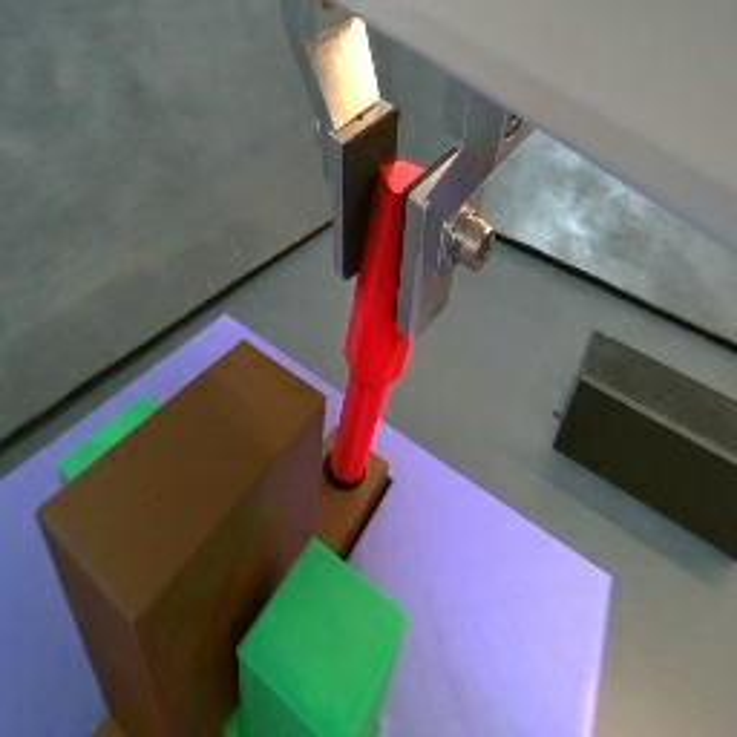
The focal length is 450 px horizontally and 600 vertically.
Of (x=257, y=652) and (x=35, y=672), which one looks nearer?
(x=257, y=652)

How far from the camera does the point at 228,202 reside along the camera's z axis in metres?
0.395

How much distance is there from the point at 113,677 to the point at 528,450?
0.278 m

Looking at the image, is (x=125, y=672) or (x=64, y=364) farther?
(x=64, y=364)

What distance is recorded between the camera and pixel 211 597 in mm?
98

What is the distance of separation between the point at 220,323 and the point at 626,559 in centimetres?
26.7

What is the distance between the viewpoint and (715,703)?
8.81 inches

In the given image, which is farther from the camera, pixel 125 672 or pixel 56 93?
pixel 56 93

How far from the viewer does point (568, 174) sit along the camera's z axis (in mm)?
512

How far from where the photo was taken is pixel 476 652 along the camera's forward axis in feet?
0.548

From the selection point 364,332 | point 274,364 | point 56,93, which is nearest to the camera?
point 274,364

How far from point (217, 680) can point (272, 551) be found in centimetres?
2.8

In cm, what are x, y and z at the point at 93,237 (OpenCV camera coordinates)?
(-18.4, -6.9, 30.8)

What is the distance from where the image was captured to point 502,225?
0.528 metres

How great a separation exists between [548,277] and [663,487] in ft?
0.792

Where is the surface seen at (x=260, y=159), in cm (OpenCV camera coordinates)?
(-9.5, -15.1, 42.8)

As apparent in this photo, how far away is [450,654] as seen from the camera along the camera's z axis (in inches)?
6.51

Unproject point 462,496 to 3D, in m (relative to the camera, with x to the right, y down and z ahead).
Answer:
(0.048, 0.044, 0.212)

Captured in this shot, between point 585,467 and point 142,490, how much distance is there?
0.302 meters

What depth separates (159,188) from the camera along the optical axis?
350mm

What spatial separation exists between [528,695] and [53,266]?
0.319 metres

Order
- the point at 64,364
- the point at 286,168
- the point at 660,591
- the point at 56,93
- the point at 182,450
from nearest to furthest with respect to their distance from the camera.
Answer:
the point at 182,450, the point at 660,591, the point at 64,364, the point at 56,93, the point at 286,168

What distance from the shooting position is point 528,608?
7.11 inches
